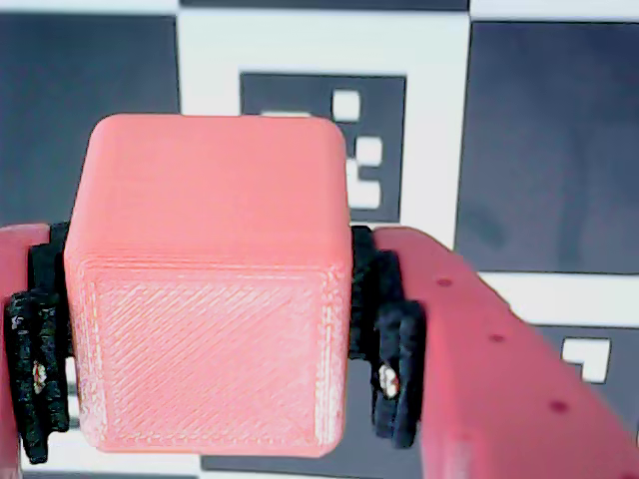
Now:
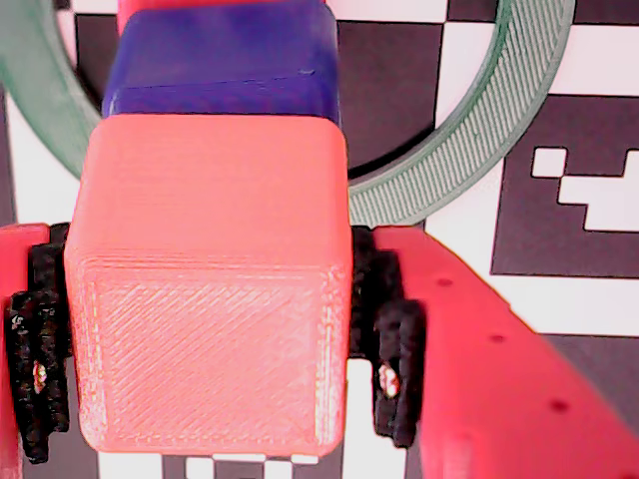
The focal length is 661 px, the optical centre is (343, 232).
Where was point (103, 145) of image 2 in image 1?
moved
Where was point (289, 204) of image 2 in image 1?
moved
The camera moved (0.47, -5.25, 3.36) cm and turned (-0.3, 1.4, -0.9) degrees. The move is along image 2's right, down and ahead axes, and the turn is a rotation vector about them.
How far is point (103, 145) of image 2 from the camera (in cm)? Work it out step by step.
Match in image 1: it moved, so can't triangulate
Depth: about 11.4 cm
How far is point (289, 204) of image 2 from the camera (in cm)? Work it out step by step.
Match in image 1: it moved, so can't triangulate
Depth: about 10.9 cm
